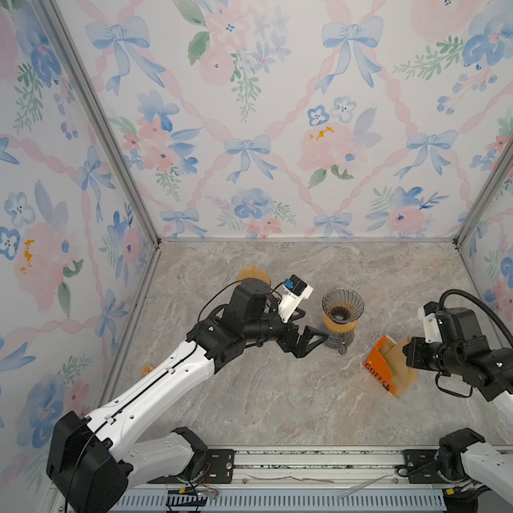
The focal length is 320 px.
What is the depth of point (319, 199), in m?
1.149
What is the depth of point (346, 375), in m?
0.906
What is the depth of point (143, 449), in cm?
53.5
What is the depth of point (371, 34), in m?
0.785
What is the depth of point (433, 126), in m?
0.956
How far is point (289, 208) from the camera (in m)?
1.185
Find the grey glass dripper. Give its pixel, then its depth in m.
(340, 305), 0.906 m
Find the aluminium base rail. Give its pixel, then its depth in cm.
(277, 480), 74.2 cm
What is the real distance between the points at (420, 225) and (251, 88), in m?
0.791
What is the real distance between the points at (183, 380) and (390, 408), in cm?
59.6
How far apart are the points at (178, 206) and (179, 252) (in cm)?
17.2
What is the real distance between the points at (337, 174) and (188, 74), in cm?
52.6
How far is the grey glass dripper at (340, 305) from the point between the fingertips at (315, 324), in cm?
20.1
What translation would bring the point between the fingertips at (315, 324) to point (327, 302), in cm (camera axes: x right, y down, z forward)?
4.4, -3.6, 14.5
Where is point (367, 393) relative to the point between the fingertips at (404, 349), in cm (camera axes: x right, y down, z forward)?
-6.9, 14.1, 9.2
